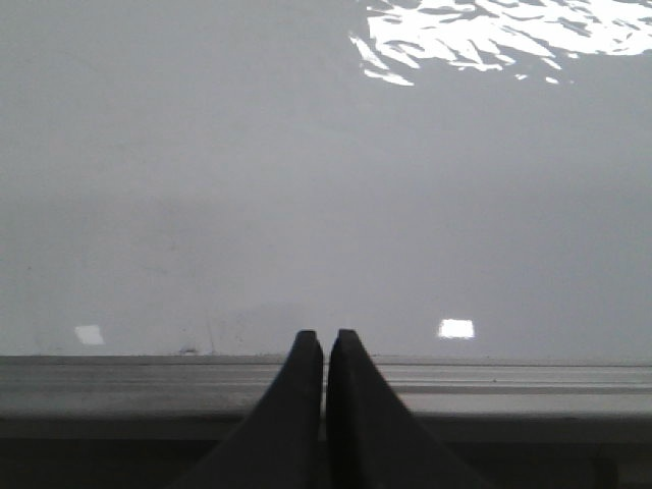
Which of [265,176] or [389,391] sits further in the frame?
[265,176]

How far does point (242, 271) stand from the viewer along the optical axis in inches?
7.26

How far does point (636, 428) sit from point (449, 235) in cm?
8.7

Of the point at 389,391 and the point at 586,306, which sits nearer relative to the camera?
the point at 389,391

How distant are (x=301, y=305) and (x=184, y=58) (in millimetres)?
101

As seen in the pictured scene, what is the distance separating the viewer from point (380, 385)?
89 mm

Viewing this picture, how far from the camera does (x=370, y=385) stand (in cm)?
8.8

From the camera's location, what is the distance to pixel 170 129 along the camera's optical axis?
18.8 cm

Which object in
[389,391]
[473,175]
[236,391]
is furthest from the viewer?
[473,175]

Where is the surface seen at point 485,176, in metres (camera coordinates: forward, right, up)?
(0.195, 0.062, 0.018)

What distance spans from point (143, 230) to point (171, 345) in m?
0.043

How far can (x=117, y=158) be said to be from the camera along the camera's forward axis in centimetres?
18.5

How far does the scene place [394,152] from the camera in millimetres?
195

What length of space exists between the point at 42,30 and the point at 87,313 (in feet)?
0.344

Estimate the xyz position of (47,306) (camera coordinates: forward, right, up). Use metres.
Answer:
(0.179, -0.099, -0.029)

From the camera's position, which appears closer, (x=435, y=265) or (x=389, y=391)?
(x=389, y=391)

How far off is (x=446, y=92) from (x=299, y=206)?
7.5 centimetres

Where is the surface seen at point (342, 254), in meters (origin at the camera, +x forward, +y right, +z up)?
(0.187, 0.006, -0.011)

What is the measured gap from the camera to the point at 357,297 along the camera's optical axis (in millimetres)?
184

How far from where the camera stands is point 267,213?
18.8cm

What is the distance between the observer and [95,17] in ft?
0.612

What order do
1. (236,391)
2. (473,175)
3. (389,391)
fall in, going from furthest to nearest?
1. (473,175)
2. (236,391)
3. (389,391)

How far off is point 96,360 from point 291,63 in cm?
13.0
